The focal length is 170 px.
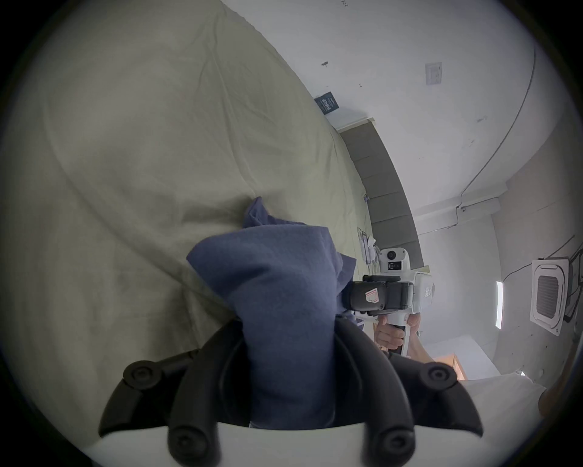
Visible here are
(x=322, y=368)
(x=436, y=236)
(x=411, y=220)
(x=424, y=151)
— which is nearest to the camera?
(x=322, y=368)

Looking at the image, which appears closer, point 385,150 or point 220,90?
point 220,90

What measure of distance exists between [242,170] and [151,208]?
10.1cm

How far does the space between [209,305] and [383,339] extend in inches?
11.00

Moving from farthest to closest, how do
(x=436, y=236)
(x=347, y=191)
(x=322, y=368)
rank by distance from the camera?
(x=436, y=236), (x=347, y=191), (x=322, y=368)

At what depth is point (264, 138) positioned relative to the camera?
20.9cm

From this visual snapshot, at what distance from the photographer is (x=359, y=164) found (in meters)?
1.094

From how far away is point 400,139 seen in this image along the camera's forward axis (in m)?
1.394

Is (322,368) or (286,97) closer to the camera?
(322,368)

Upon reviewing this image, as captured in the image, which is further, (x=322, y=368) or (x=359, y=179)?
(x=359, y=179)

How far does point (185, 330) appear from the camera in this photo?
0.273 feet

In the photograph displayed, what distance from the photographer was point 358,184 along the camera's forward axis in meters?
0.989

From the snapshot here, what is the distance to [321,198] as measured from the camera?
36.3 cm

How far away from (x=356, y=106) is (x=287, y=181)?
4.287 feet

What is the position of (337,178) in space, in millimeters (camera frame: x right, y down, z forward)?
(164, -197, 580)

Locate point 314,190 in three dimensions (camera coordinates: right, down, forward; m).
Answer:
(0.045, -0.087, 0.334)

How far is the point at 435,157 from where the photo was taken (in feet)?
5.308

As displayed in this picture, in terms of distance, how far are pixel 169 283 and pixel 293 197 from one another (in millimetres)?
199

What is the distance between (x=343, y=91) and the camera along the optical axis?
90.2 centimetres

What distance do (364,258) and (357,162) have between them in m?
0.746

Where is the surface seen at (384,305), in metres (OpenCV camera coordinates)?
(0.126, 0.097, 0.200)

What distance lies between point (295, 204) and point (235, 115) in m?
0.146

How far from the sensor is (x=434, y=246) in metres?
3.655
